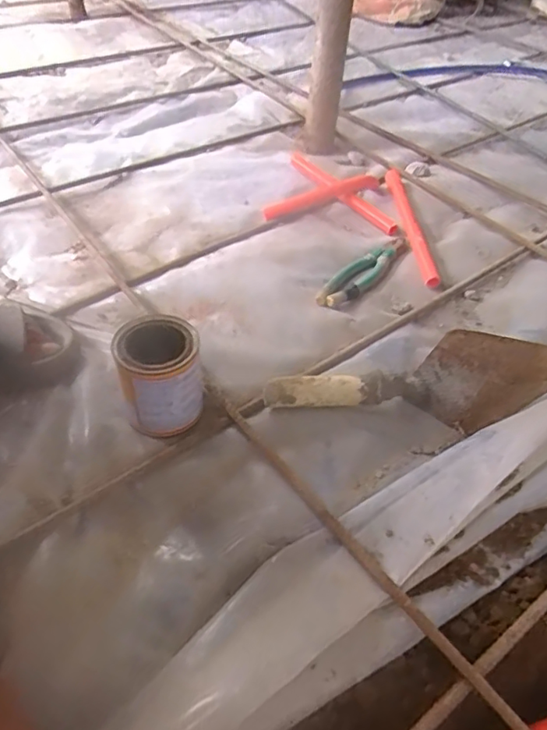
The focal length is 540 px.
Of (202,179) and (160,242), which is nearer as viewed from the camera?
(160,242)

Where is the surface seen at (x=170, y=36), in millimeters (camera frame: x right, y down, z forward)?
(-320, -1013, 1691)

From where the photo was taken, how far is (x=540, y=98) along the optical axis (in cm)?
147.6

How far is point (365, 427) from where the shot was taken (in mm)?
572

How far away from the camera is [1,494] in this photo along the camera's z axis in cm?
51.8

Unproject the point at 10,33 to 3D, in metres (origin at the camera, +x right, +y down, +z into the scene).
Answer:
(-0.785, -0.987, 1.624)

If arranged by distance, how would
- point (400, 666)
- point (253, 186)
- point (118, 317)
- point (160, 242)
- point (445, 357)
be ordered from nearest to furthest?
point (400, 666) → point (445, 357) → point (118, 317) → point (160, 242) → point (253, 186)

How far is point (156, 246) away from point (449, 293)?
45.1 cm

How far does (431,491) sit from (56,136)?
1.04 m

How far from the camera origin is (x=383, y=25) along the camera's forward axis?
6.662ft

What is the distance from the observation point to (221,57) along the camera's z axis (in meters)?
1.51

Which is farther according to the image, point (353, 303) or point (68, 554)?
point (353, 303)

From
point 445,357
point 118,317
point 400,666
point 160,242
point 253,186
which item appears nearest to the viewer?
point 400,666

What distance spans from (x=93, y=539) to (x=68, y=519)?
34 millimetres

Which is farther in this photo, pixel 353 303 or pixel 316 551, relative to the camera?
pixel 353 303

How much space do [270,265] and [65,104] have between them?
2.682 feet

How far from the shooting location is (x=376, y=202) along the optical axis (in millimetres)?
948

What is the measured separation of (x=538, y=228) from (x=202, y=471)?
29.66 inches

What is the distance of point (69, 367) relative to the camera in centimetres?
64.4

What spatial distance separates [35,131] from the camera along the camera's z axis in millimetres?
1159

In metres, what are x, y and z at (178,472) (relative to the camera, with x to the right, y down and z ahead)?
(-0.097, 0.109, 0.540)

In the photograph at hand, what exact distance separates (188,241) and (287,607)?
60.4 cm

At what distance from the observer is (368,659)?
1.307 feet
